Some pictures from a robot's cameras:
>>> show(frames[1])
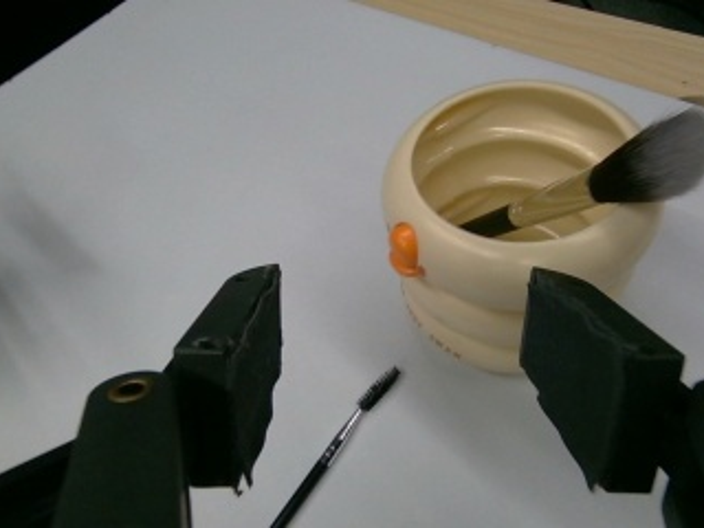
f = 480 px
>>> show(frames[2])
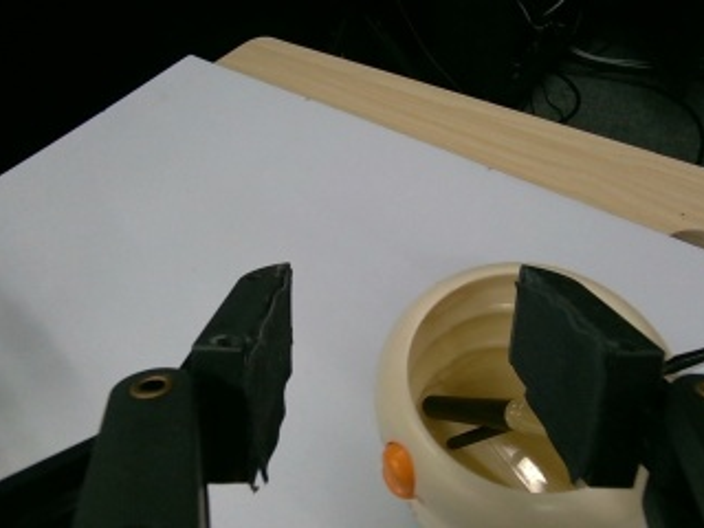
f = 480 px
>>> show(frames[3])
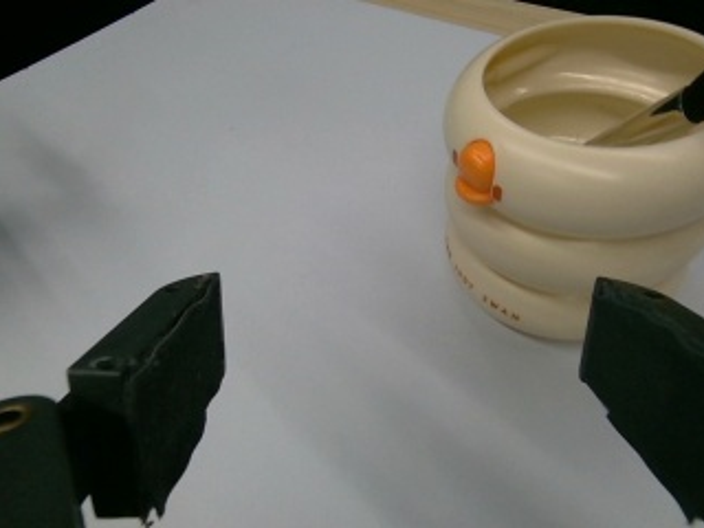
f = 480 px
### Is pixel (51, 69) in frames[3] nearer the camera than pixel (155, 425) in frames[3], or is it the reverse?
pixel (155, 425) in frames[3]

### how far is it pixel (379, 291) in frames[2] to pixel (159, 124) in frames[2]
31.8 cm

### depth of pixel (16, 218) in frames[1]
37.6 cm

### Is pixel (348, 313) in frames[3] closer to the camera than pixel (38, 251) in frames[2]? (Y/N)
Y

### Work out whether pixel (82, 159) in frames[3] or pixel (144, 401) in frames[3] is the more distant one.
pixel (82, 159) in frames[3]

